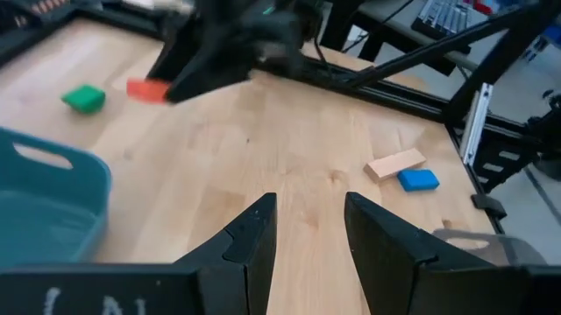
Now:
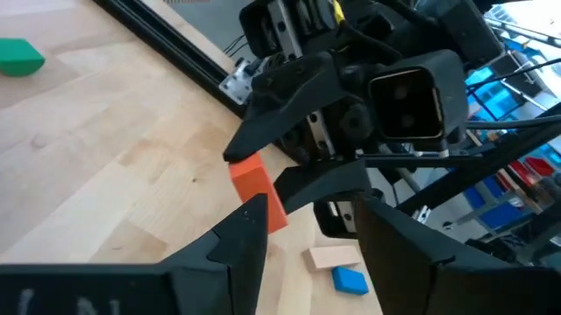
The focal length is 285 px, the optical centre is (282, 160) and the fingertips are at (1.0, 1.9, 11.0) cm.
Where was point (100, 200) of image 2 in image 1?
[184, 180]
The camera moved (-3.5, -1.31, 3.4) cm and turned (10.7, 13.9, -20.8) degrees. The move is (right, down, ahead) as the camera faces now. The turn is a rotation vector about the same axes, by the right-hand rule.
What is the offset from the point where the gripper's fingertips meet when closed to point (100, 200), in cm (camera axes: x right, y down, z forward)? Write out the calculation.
Match in image 1: (184, 180)
Lens distortion: small, but the shift is too small to rely on once the turn is undone
Depth ≈ 26.0 cm
Right of the camera ≈ -16.9 cm
Down from the camera ≈ 3.7 cm
From the fingertips = (right, down, depth) − fingertips = (-16.9, 3.7, 26.0) − (1.0, 1.9, 11.0) = (-17.9, 1.8, 15.0) cm
Between the fingers? no
